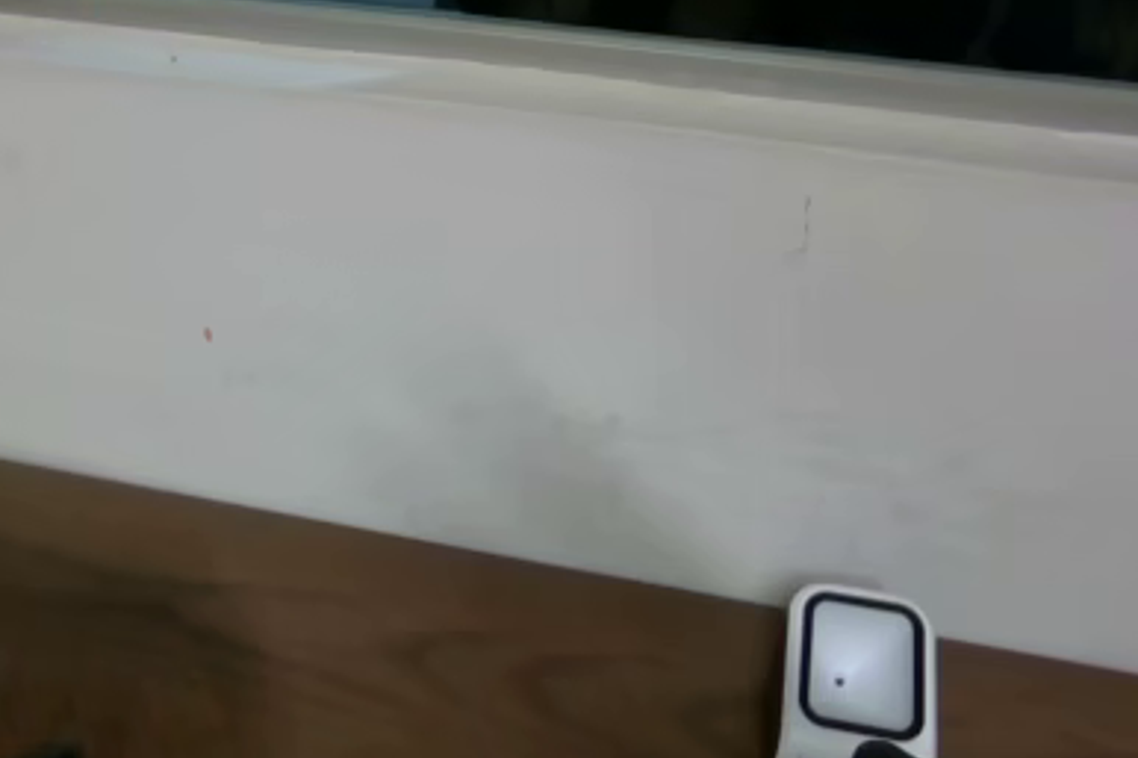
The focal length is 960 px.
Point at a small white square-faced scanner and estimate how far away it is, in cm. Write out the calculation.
Location: (865, 659)
Opposite edges: (785, 693), (937, 712)
Size in pixels = sqrt((937 - 785)^2 + (712 - 693)^2) = 153 px
Real size: about 8.8 cm
Distance = focal length * real size / size in pixels = 960 * 8.8 / 153 = 55.2 cm
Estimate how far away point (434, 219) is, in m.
0.550
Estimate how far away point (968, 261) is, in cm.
49.0
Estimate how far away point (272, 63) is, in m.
0.511
